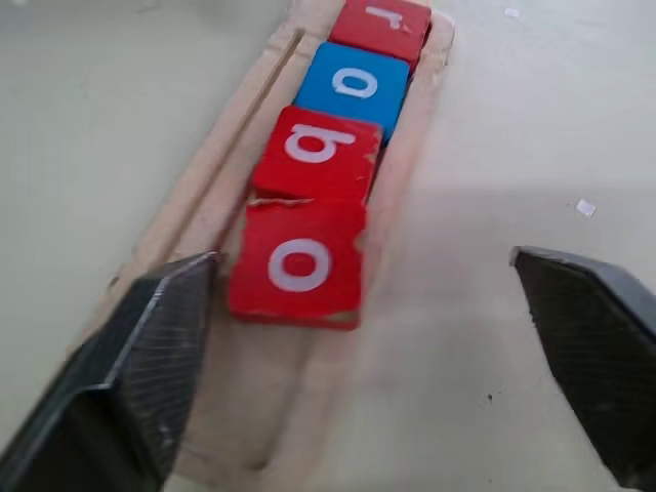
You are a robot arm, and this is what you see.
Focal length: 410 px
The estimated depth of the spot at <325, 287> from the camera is 0.10 meters.
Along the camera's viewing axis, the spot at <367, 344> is 0.10 meters out.
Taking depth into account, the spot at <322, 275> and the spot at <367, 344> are 0.02 meters apart.
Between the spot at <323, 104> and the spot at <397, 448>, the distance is 0.10 meters.
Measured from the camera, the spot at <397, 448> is 0.09 meters away.
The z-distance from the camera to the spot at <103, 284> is 0.10 meters.
